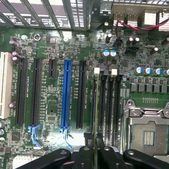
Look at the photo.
3D distance between the point at 167,105 and the empty processor socket near 150,132 = 4 centimeters
Distance (the point at 132,82, the motherboard near 52,46) = 12 centimeters
camera range to the empty processor socket near 150,132 = 18 centimeters
the motherboard near 52,46 camera range = 19 centimeters
the point at 142,141 depth value = 18 centimeters
the point at 137,52 depth value = 19 centimeters
depth at the point at 167,105 = 19 centimeters
depth at the point at 3,95 = 18 centimeters
